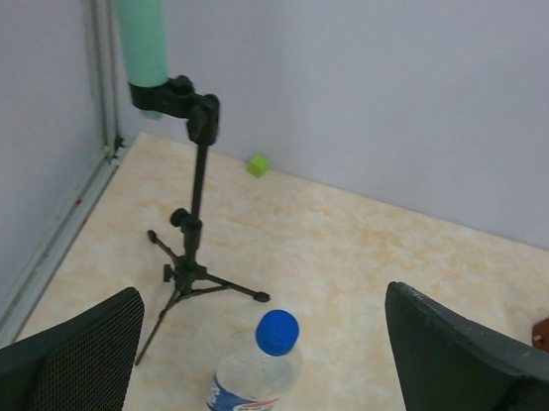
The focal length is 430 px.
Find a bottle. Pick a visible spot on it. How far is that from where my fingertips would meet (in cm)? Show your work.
Where the fingertips would meet: pixel (264, 293), depth ≈ 14.9 cm
Bottle: pixel (259, 368), depth ≈ 33.4 cm
Ahead = object depth - fingertip depth = 33.4 - 14.9 = 18.5 cm
Right of the fingertips ≈ -0.4 cm
Down from the fingertips ≈ 8.3 cm
Straight-line distance = √(ahead² + right² + down²) = √(18.5² + (-0.4)² + 8.3²) = 20.3 cm
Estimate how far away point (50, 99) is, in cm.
53.2
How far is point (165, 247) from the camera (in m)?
0.573
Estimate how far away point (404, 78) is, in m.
0.585
